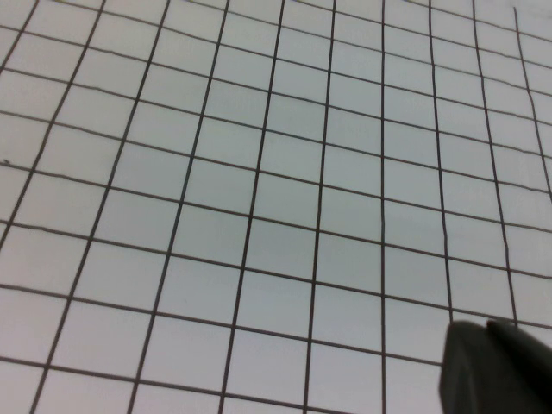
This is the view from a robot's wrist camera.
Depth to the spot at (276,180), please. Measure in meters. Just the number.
0.512
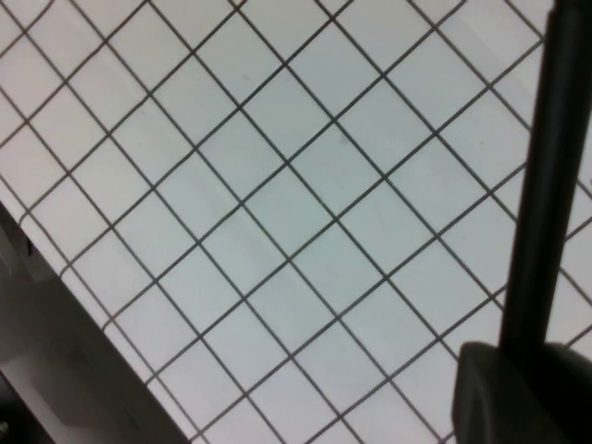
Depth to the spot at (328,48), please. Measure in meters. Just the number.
0.330
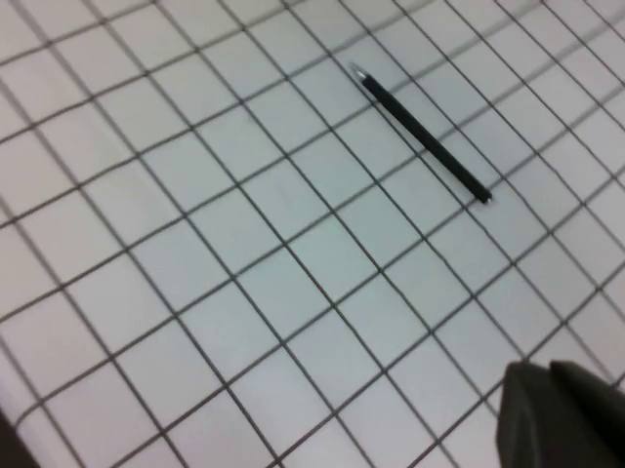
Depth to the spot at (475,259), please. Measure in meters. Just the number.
0.375
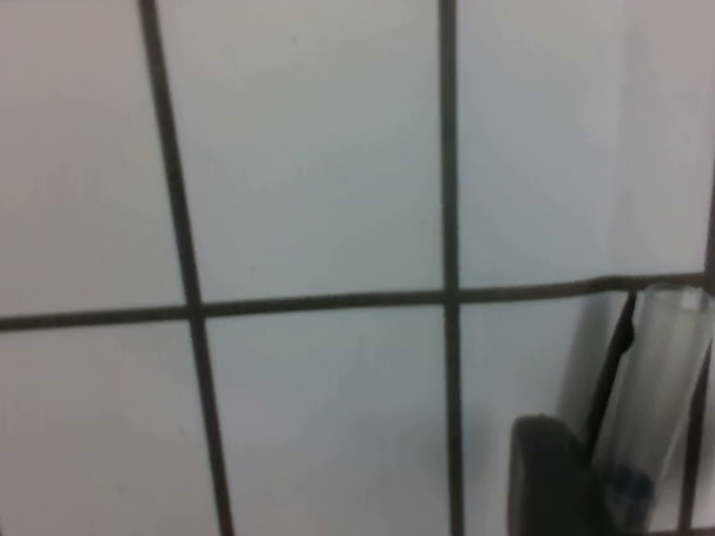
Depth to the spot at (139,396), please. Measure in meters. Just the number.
0.129
